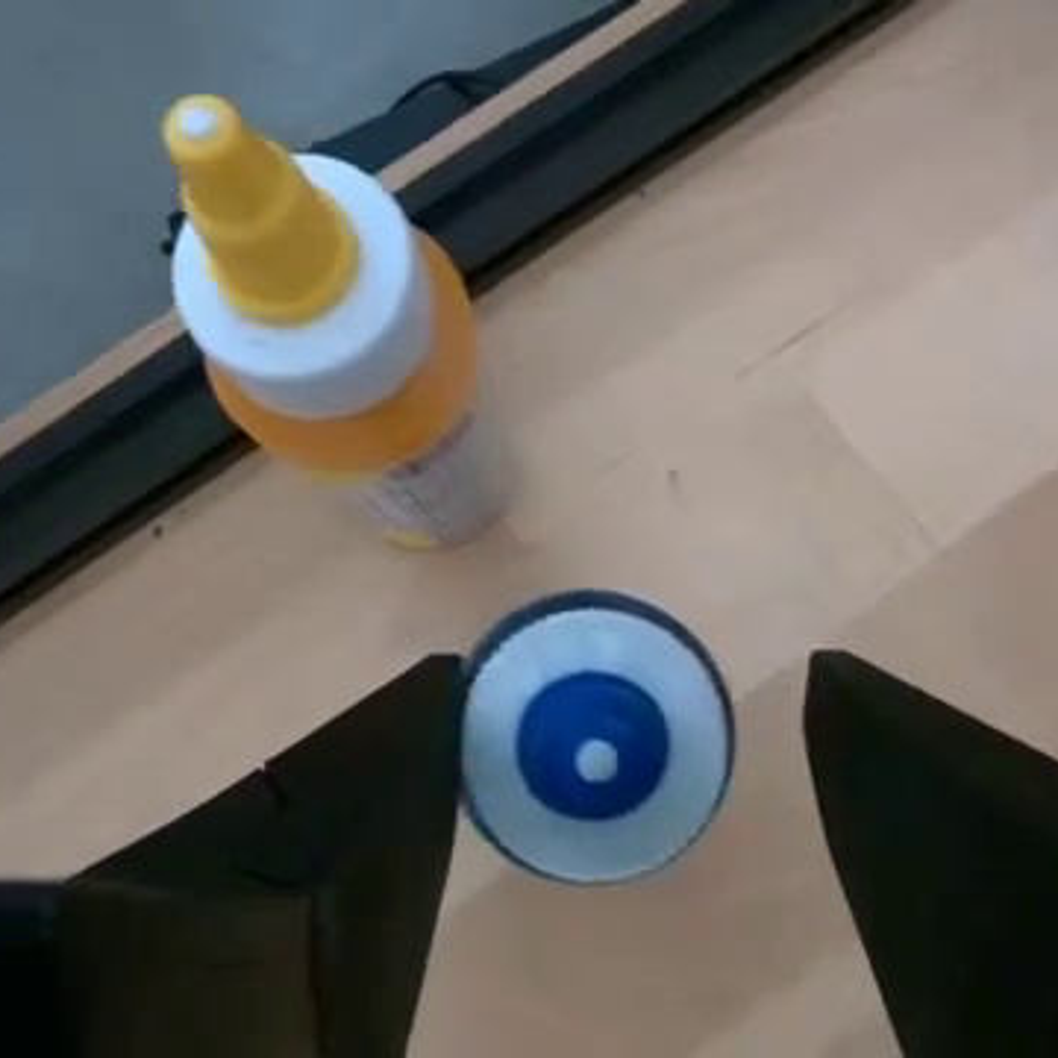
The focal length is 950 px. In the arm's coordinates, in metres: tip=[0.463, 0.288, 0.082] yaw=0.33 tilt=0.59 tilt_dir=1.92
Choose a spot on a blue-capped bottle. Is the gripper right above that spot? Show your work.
Blue-capped bottle: pixel (595, 739)
Spot straight below the gripper: (642, 704)
Offset right in the picture ~ -0.006 m
Offset up in the picture ~ -0.004 m
Picture right, in the arm's axes = (cos(yaw), sin(yaw)) = (cos(0.33), sin(0.33)) = (0.946, 0.324)
Picture up, in the arm's axes = (-sin(yaw), cos(yaw)) = (-0.324, 0.946)
Move = offset right * picture right + offset up * picture up = -0.006 * (0.946, 0.324) + (-0.004) * (-0.324, 0.946) = (-0.004, -0.006) m
Goal = tip + move = (0.463, 0.288) + (-0.004, -0.006) = (0.459, 0.282) m
Length of the move = sqrt((-0.004)**2 + (-0.006)**2) = 0.007 m
Lined up (within 0.02 m)? 0.007 < 0.02, so yes
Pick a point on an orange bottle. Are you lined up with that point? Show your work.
Orange bottle: pixel (330, 318)
Spot straight below the gripper: (642, 704)
Offset right in the picture ~ -0.033 m
Offset up in the picture ~ 0.039 m
Picture right, in the arm's axes = (cos(yaw), sin(yaw)) = (cos(0.33), sin(0.33)) = (0.946, 0.324)
Picture up, in the arm's axes = (-sin(yaw), cos(yaw)) = (-0.324, 0.946)
Move = offset right * picture right + offset up * picture up = -0.033 * (0.946, 0.324) + 0.039 * (-0.324, 0.946) = (-0.044, 0.026) m
Goal = tip + move = (0.463, 0.288) + (-0.044, 0.026) = (0.419, 0.314) m
Length of the move = sqrt((-0.044)**2 + 0.026**2) = 0.051 m
Lined up (within 0.02 m)? 0.051 >= 0.02, so no
